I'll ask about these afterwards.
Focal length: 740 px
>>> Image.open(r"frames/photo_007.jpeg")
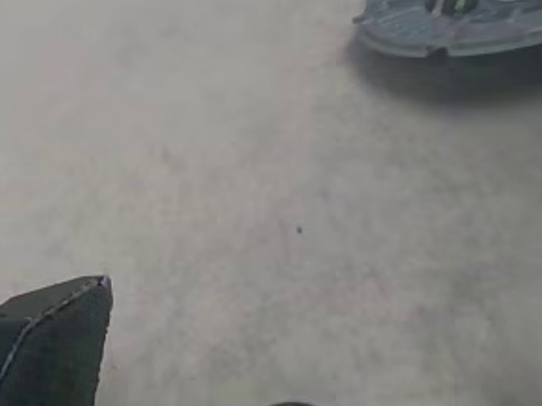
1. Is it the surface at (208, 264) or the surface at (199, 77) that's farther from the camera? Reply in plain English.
That would be the surface at (199, 77).
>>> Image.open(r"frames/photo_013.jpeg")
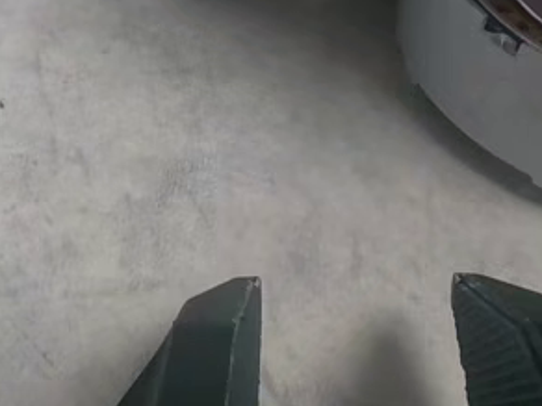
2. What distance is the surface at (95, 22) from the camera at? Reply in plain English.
The depth is 6.0 inches.
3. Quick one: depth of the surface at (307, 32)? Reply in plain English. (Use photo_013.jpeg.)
The surface at (307, 32) sits about 6.1 inches away.
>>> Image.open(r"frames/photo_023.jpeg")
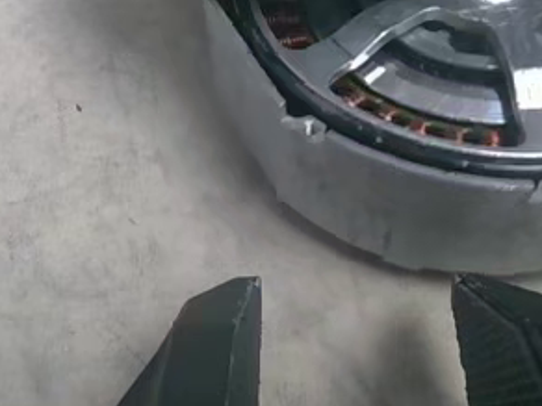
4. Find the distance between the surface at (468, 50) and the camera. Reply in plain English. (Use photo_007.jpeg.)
Somewhere near 6.2 inches.
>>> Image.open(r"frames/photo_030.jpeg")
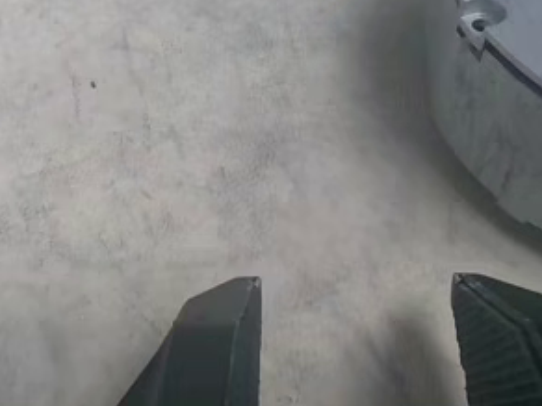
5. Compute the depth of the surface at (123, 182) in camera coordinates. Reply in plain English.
Roughly 4.9 inches.
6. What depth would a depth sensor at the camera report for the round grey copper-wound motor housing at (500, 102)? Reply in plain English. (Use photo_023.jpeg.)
It's about 4.1 inches away.
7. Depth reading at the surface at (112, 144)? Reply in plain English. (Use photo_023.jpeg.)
Depth: 5.2 inches.
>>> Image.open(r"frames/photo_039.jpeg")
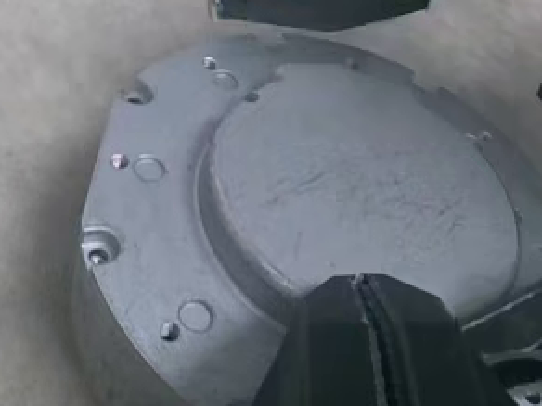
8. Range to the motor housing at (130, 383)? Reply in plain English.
Estimated at 4.0 inches.
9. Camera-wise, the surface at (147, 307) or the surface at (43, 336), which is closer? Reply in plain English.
It looks like the surface at (147, 307) is nearer.
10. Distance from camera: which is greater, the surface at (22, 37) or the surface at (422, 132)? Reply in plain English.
The surface at (22, 37), by depth.
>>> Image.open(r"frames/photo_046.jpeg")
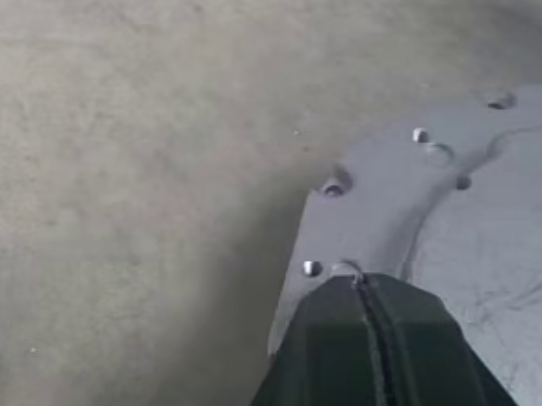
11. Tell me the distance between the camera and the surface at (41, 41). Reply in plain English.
Looks like 6.2 inches.
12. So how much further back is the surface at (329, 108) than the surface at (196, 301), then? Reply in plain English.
It's 1.6 inches farther away.
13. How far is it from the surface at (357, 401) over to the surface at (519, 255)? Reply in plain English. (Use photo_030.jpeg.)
~1.4 inches
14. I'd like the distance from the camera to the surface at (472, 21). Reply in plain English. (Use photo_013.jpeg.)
That's 4.8 inches.
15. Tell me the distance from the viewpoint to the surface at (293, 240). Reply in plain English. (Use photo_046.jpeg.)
That's 5.3 inches.
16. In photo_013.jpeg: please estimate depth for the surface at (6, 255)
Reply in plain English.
4.6 inches.
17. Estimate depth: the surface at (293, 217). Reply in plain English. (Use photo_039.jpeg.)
The surface at (293, 217) sits about 4.3 inches away.
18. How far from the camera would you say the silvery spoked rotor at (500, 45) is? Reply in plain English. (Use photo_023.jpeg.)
4.3 inches, roughly.
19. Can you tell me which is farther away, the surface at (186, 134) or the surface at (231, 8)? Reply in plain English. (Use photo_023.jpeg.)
Looks like the surface at (186, 134).
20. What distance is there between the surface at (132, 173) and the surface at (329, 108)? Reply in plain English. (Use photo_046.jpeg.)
They're about 1.9 inches apart.
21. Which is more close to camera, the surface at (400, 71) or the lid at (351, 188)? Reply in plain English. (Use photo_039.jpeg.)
I'd say the lid at (351, 188).
